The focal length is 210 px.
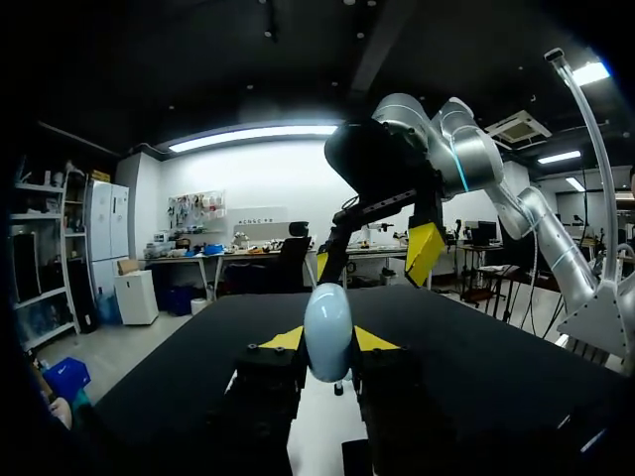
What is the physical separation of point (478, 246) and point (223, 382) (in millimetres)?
2842

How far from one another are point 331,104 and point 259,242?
2349 millimetres

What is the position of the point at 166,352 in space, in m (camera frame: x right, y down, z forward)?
(-0.300, 0.186, 0.254)

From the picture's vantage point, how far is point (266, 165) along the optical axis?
297.5 centimetres

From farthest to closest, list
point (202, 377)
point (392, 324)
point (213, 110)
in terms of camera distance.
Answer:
point (213, 110) → point (392, 324) → point (202, 377)

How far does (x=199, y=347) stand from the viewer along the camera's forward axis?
29.7cm

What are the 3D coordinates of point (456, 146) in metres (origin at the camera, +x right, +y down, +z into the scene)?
(0.209, -0.174, 0.275)

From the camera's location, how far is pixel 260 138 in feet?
9.475

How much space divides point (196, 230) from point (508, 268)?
12.053 ft

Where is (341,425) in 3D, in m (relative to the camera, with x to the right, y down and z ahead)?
(0.009, 0.173, 0.152)

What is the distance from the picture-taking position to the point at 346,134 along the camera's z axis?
178mm

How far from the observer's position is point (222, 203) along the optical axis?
287.5cm

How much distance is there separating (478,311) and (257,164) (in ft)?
10.945

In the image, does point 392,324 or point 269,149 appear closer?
point 392,324

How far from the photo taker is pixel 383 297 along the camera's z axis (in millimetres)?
594

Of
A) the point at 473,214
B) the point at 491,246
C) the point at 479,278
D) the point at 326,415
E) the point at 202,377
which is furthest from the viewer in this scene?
the point at 473,214

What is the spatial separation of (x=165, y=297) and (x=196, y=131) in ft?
8.198

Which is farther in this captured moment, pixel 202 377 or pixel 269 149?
pixel 269 149

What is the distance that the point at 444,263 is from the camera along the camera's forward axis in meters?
3.355

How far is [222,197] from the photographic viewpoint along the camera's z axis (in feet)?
9.424

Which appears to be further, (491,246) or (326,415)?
(491,246)

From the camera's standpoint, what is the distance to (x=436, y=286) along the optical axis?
3.335 meters

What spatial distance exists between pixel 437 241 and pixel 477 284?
3659 millimetres
